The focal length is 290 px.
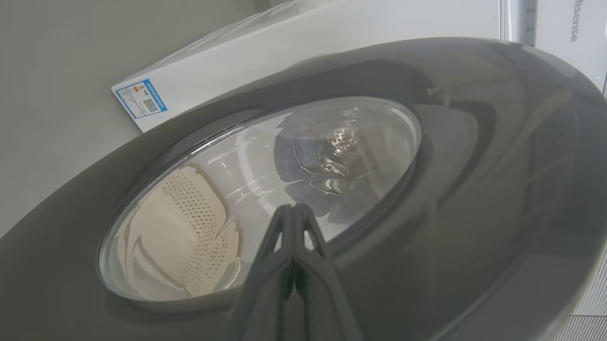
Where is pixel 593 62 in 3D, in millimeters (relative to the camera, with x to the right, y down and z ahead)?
(342, -127, 321)

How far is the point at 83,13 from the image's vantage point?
52.8 cm

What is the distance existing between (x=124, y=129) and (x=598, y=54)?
76.1 centimetres

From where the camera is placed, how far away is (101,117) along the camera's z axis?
543 mm

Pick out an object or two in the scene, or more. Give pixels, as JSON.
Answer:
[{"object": "door", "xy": [485, 191]}]

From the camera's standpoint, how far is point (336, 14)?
365 mm

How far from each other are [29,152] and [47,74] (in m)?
0.139

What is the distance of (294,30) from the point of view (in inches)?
15.65

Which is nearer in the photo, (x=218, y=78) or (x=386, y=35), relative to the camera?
(x=386, y=35)

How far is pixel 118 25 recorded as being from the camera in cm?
58.8

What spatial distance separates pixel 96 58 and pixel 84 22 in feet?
0.233

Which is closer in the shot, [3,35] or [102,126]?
[3,35]

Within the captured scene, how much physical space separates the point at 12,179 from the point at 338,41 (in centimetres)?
51.9

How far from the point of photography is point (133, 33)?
61.5 cm

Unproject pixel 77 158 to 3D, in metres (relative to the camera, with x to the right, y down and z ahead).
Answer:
(-0.399, -0.021, 0.498)

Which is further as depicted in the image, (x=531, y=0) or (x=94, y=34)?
(x=94, y=34)

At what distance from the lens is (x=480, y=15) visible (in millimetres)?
316

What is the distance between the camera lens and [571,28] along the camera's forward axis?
302 mm
